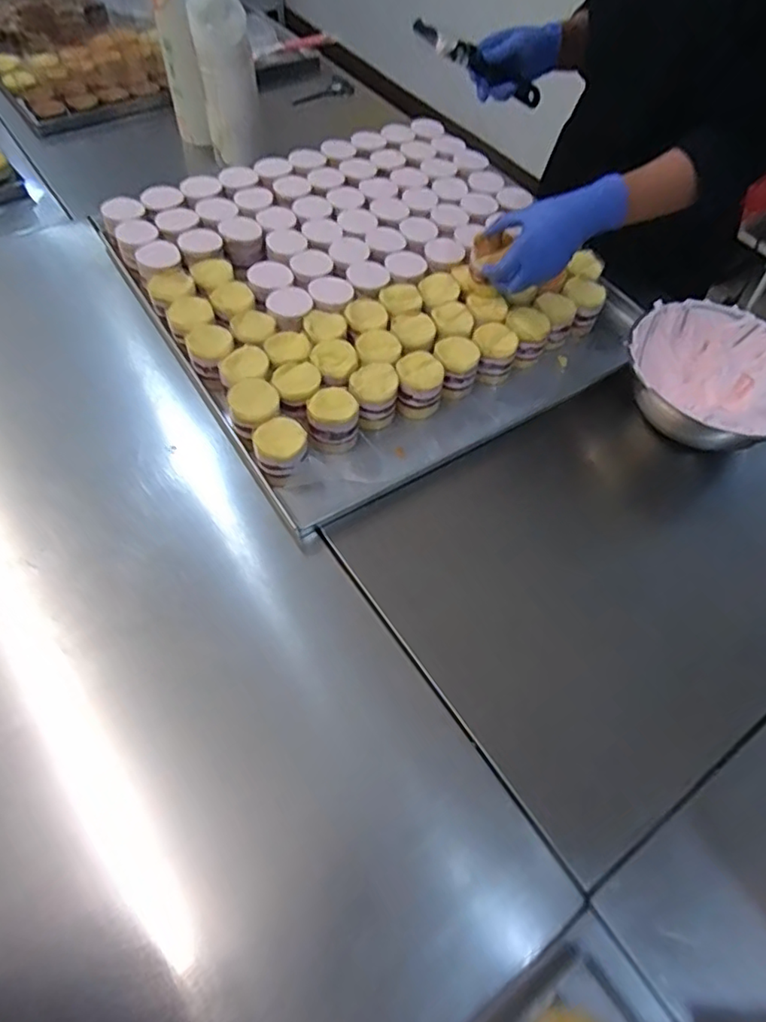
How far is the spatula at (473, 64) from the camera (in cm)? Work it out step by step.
Opposite edges: (413, 23), (540, 101)
True span ≈ 20.3 cm
Span in the image = sqrt((540 - 413)^2 + (101 - 23)^2) = 149 px
Focal length ≈ 580 px
Distance = focal length * true span / span in the image = 580 * 20.3 / 149 = 79.0 cm
